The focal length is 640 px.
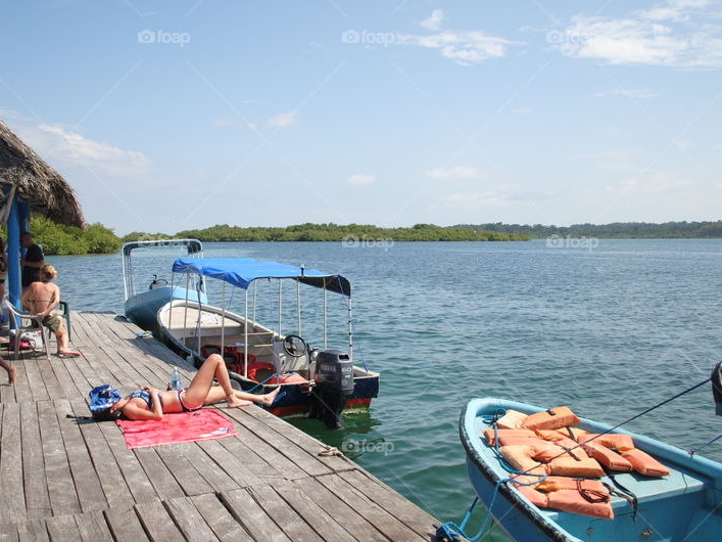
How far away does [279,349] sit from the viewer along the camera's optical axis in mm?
11892

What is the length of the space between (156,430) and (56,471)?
1.29 m

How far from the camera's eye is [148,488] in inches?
195

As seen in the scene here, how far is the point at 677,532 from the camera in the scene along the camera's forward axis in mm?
6375

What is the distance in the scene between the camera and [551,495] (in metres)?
6.07

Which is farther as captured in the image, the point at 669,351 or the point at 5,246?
the point at 669,351

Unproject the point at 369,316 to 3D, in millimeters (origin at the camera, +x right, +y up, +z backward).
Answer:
(328, -1864, -26062)

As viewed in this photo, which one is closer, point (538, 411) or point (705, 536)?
point (705, 536)

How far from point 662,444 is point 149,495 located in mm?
5576

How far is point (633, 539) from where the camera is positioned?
6.13m

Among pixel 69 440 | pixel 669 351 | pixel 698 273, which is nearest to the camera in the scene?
pixel 69 440

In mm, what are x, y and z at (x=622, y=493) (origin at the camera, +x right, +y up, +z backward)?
(2531, -2153, -6234)

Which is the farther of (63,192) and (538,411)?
(63,192)

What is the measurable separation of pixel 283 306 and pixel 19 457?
2444cm

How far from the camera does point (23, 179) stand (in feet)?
31.6

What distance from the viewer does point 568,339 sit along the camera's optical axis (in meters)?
21.7

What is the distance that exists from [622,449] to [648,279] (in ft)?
152

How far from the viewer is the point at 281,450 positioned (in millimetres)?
5987

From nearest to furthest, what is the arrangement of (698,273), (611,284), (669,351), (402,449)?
(402,449) → (669,351) → (611,284) → (698,273)

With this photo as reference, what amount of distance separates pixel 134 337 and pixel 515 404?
26.8 ft

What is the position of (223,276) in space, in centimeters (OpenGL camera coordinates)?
(-241, -10, -1104)

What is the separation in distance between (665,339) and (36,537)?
21956mm

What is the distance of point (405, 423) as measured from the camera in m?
11.8
